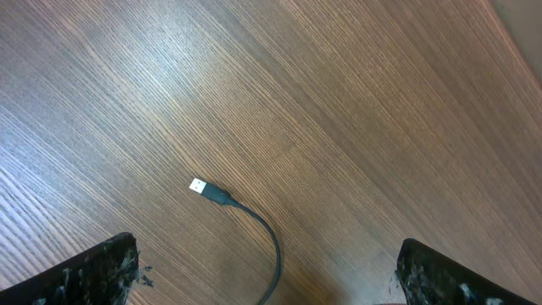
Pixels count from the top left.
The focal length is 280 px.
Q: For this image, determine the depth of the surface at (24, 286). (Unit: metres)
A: Approximately 0.059 m.
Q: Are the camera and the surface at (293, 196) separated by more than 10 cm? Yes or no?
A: Yes.
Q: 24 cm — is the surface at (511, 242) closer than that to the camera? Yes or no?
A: No.
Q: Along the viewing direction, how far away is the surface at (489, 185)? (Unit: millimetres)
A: Approximately 338 mm.
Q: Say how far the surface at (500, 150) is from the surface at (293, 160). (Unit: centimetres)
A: Approximately 26.5 cm.
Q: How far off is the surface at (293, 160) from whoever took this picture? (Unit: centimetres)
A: Approximately 29.6 cm.
